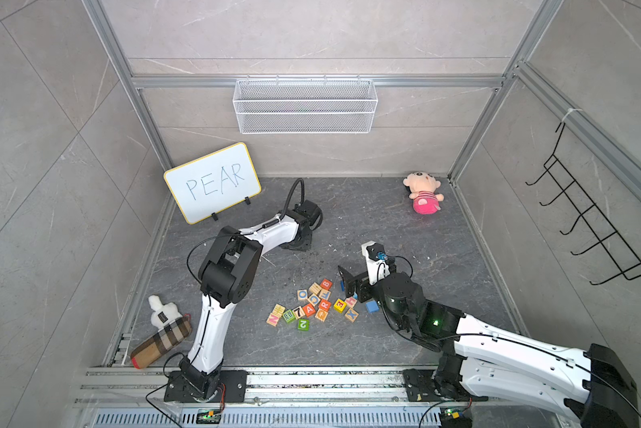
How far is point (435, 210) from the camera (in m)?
1.07
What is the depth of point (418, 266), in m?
0.98
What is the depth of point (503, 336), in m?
0.51
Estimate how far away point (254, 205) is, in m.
1.14
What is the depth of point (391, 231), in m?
1.07
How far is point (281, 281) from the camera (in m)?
0.94
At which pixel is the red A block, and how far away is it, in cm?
(309, 310), 86.5 cm
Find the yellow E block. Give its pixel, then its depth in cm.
(340, 306), 87.3 cm
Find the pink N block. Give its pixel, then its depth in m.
(273, 318), 0.854 m
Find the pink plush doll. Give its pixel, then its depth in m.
(423, 186), 1.113 m
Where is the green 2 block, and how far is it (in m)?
(303, 325), 0.839 m
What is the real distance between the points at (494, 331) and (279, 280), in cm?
59.0
